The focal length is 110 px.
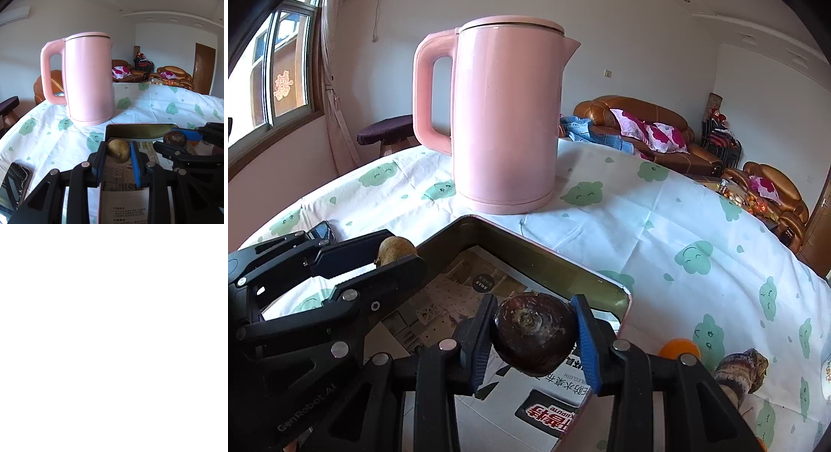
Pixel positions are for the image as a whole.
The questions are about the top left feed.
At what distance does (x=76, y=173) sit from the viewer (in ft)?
0.204

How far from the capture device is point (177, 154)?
9.0cm

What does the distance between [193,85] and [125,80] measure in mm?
2940

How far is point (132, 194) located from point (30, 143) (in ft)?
0.813

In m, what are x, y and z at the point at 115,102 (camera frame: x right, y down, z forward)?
(0.012, -0.032, 0.371)

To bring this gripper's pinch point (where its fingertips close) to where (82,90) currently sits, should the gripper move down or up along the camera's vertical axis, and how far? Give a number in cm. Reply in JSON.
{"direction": "up", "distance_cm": 9.1}

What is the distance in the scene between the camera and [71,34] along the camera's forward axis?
1888 mm

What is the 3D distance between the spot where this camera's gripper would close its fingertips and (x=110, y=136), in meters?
0.087

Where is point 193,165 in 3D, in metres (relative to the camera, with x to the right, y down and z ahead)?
(0.079, 0.051, 0.070)

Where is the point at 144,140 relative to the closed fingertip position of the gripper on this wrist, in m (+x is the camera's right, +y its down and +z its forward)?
(0.062, 0.020, 0.085)

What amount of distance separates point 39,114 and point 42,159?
0.165 metres

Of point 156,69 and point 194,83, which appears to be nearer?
point 194,83

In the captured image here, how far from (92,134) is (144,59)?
4215 mm

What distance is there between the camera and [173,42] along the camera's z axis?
9.660 ft

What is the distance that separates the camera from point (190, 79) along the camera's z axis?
9.271 ft

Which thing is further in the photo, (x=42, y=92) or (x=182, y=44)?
(x=182, y=44)

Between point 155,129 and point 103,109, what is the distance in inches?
5.35

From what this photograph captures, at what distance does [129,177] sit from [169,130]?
5.09 inches

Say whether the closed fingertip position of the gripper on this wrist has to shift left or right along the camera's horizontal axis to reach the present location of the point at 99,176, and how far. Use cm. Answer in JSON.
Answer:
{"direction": "left", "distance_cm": 1.7}

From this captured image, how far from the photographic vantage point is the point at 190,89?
8.347 ft

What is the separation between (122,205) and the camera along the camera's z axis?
3.94 inches

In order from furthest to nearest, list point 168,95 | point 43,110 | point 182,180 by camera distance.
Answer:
point 168,95 → point 43,110 → point 182,180

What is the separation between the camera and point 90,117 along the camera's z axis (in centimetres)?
26.3

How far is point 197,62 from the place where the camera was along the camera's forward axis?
2667mm

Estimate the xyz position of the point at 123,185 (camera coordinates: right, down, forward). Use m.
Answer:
(0.015, 0.110, 0.129)

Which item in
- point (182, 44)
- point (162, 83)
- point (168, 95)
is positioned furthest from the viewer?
point (182, 44)

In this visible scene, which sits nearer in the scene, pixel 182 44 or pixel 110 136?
pixel 110 136
